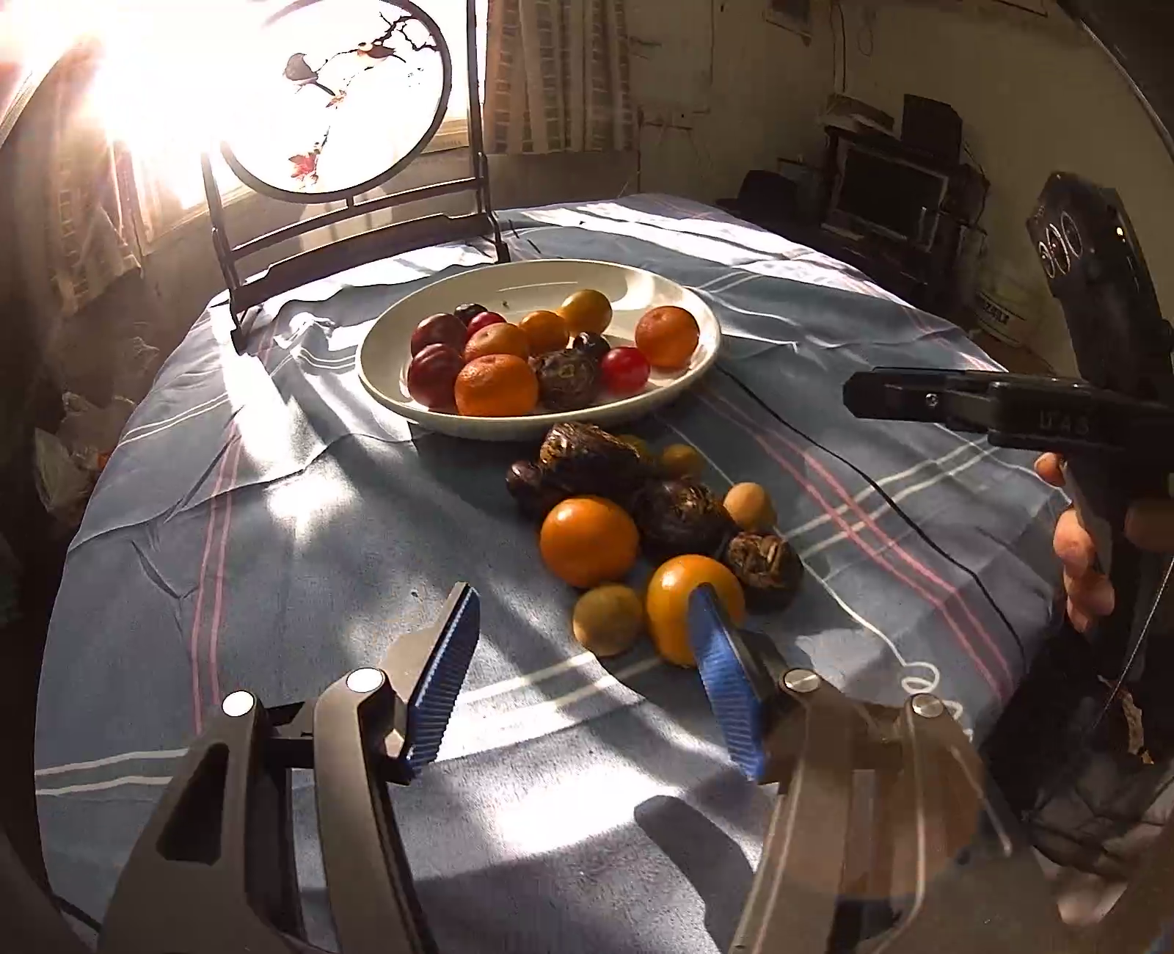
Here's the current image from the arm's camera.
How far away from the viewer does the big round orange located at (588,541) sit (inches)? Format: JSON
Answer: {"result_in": 7}
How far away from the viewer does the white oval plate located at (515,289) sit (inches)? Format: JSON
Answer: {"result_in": 15}
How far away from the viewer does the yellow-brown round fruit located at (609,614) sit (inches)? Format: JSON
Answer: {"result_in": 6}
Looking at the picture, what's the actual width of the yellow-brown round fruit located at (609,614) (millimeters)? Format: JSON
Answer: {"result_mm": 25}
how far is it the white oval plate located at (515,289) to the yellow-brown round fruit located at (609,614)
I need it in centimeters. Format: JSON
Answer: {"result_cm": 33}
